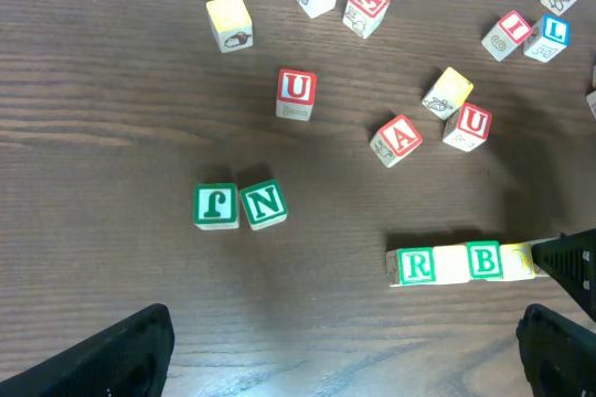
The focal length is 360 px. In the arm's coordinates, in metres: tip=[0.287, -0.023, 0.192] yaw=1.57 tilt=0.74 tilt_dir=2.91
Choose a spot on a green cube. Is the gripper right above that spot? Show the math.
Green cube: at (215, 208)
Spot straight below the gripper: (289, 304)
Gap right in the picture: about -0.058 m
Gap up in the picture: about 0.067 m
Picture right, in the arm's axes = (cos(yaw), sin(yaw)) = (cos(1.57), sin(1.57)) = (0.001, 1.000)
Picture up, in the arm's axes = (-sin(yaw), cos(yaw)) = (-1.000, 0.001)
Move = gap right * picture right + gap up * picture up = -0.058 * (0.001, 1.000) + 0.067 * (-1.000, 0.001) = (-0.067, -0.058) m
Target = tip + move = (0.287, -0.023) + (-0.067, -0.058) = (0.220, -0.081) m
Length of the move = sqrt((-0.067)^2 + (-0.058)^2) = 0.089 m
Lined up (within 0.02 m)? 0.089 >= 0.02, so no
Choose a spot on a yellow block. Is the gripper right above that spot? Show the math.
Yellow block: at (454, 84)
Spot straight below the gripper: (289, 304)
Gap right in the picture: about 0.137 m
Gap up in the picture: about 0.193 m
Picture right, in the arm's axes = (cos(yaw), sin(yaw)) = (cos(1.57), sin(1.57)) = (0.001, 1.000)
Picture up, in the arm's axes = (-sin(yaw), cos(yaw)) = (-1.000, 0.001)
Move = gap right * picture right + gap up * picture up = 0.137 * (0.001, 1.000) + 0.193 * (-1.000, 0.001) = (-0.193, 0.137) m
Target = tip + move = (0.287, -0.023) + (-0.193, 0.137) = (0.094, 0.114) m
Length of the move = sqrt((-0.193)^2 + 0.137^2) = 0.237 m
Lined up (within 0.02 m)? 0.237 >= 0.02, so no
